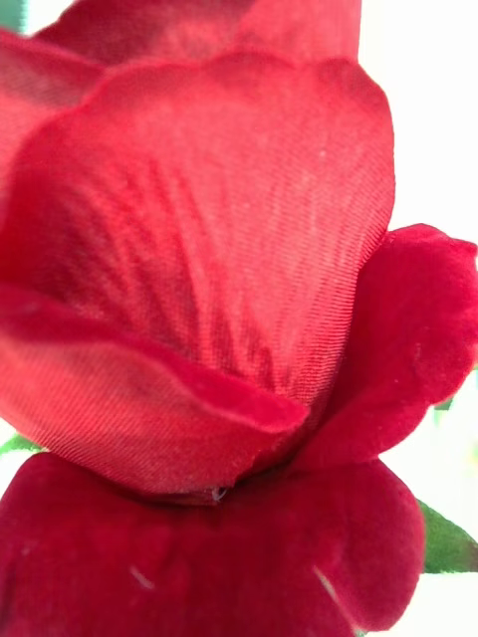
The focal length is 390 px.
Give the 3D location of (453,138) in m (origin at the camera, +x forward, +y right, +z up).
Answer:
(0.261, 0.148, 0.122)

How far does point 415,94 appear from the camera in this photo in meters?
0.25

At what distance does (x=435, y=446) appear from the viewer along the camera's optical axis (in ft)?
1.05

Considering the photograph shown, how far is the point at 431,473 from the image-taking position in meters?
0.33

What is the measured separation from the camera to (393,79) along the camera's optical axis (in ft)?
0.80

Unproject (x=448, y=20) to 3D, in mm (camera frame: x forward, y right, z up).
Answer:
(241, 134, 187)

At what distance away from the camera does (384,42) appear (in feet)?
0.78

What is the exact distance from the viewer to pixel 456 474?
1.078 ft

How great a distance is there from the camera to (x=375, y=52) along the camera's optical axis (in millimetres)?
239

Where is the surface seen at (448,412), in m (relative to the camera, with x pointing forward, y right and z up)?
(0.312, 0.172, -0.075)

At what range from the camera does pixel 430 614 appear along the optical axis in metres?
0.33

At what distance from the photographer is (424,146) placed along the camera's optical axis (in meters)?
0.26
